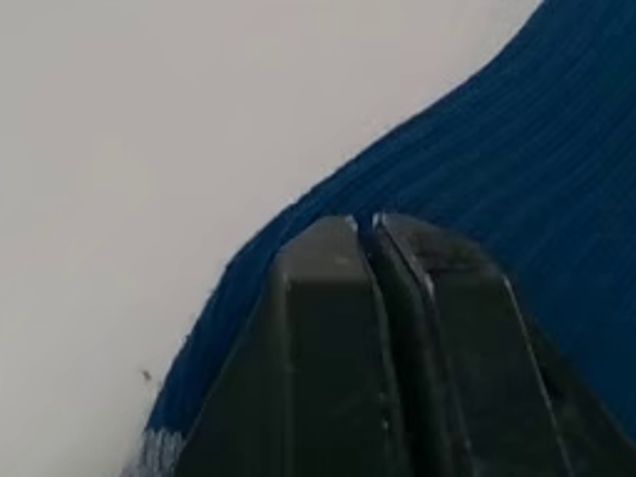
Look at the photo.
### depth from camera for the spot at pixel (587, 341)
10.8cm

### Guess how far the spot at pixel (475, 289) is from the lens.
7.8cm

### Camera distance of the spot at pixel (408, 88)?
14.3cm

### how far between the spot at pixel (475, 289) and the spot at pixel (363, 145)
6.0cm

### How far into the scene is the spot at pixel (113, 8), counting from the camera?
15.2cm

### Give me the depth of the spot at pixel (165, 140).
13.4cm

### Quick one: depth of the spot at pixel (160, 103)?
13.9cm

